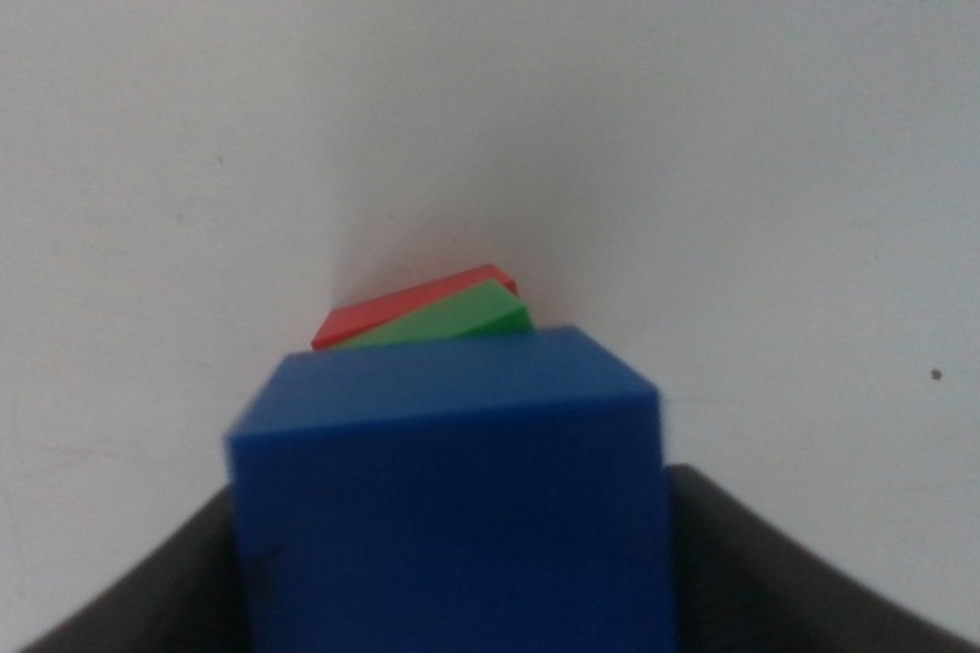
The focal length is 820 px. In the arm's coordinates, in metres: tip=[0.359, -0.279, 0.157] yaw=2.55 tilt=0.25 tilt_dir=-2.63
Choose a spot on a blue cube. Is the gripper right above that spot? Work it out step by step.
Blue cube: at (450, 497)
Where the gripper would land: (471, 541)
Offset right in the picture ~ -0.005 m
Offset up in the picture ~ 0.013 m
Picture right, in the arm's axes = (cos(yaw), sin(yaw)) = (cos(2.55), sin(2.55)) = (-0.830, 0.558)
Picture up, in the arm's axes = (-sin(yaw), cos(yaw)) = (-0.558, -0.830)
Move = offset right * picture right + offset up * picture up = -0.005 * (-0.830, 0.558) + 0.013 * (-0.558, -0.830) = (-0.003, -0.014) m
Goal = tip + move = (0.359, -0.279) + (-0.003, -0.014) = (0.356, -0.293) m
Length of the move = sqrt((-0.003)**2 + (-0.014)**2) = 0.014 m
Lined up (within 0.02 m)? 0.014 < 0.02, so yes
